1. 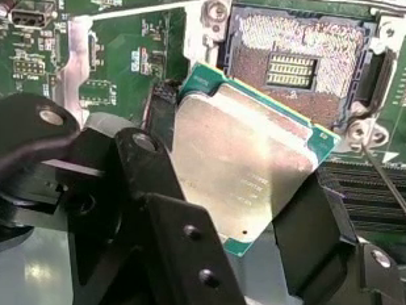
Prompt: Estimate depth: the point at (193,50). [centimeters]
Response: ~21.6 cm.

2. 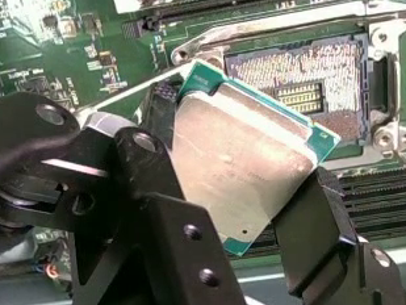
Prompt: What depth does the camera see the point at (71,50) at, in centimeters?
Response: ~22.2 cm.

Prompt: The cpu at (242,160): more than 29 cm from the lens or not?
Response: No.

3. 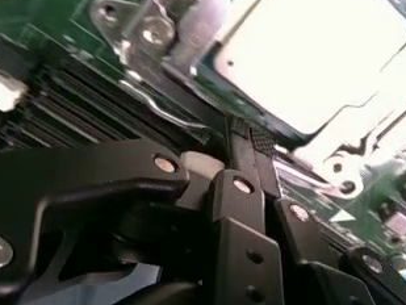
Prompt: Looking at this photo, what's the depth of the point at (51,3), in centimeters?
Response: ~14.0 cm.

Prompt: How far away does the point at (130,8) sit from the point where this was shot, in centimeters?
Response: ~14.1 cm.

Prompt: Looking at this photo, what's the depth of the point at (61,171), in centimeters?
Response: ~9.6 cm.

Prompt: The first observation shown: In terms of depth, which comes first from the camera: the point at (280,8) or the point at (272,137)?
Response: The point at (272,137).

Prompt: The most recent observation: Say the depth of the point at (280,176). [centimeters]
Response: ~17.0 cm.

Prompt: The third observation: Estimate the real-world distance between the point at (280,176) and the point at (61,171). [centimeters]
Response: ~9.1 cm.

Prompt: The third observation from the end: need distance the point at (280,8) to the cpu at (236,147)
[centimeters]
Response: ~8.8 cm.

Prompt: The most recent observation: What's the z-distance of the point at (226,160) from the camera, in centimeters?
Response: ~13.9 cm.

